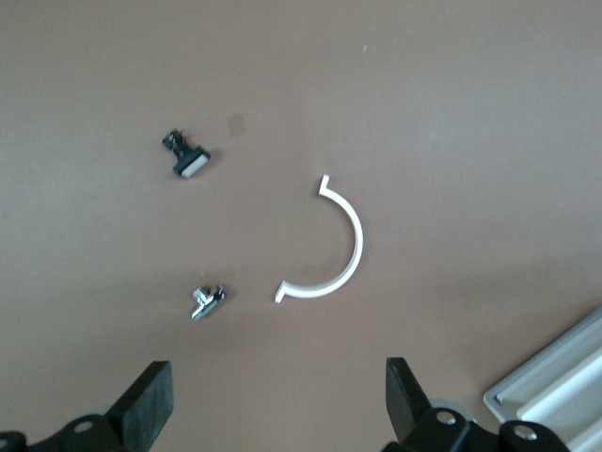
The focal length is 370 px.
Prompt: What is the true 3D distance from the surface at column 479, row 354 to the surface at column 212, row 74?
(A) 281 millimeters (B) 135 millimeters (C) 585 millimeters
Response: (C) 585 millimeters

Prompt: What is the true 3D distance from the surface at column 169, row 38 to the surface at column 374, row 163?
(A) 58 millimeters (B) 105 millimeters (C) 191 millimeters (D) 345 millimeters
Response: (D) 345 millimeters

Prompt: What is the true 3D distance from the surface at column 60, row 57 to the surface at column 277, row 315?
(A) 486 millimeters (B) 85 millimeters (C) 152 millimeters (D) 272 millimeters
Response: (A) 486 millimeters

Prompt: For this image, determine the depth of the surface at column 374, row 163.
(A) 540 millimeters (B) 965 millimeters
Response: (A) 540 millimeters

Prompt: Tell me the distance from the viewpoint to the surface at column 60, row 57.
(A) 286 millimeters (B) 514 millimeters
Response: (B) 514 millimeters

Prompt: Is the surface at column 169, row 38 less than 1000 millimeters away from where the picture was taken?
(A) Yes (B) No
Response: (A) Yes

